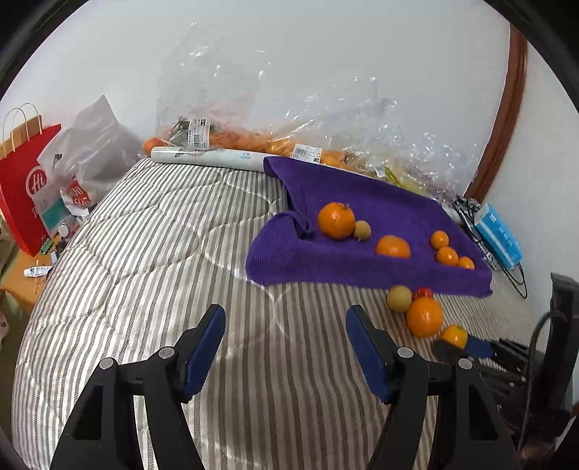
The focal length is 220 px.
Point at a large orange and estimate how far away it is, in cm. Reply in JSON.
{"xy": [336, 221], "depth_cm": 23.7}
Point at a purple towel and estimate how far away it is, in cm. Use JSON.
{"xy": [290, 250], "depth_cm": 18.7}
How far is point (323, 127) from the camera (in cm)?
39.8
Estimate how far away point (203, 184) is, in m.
0.30
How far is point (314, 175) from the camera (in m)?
0.34
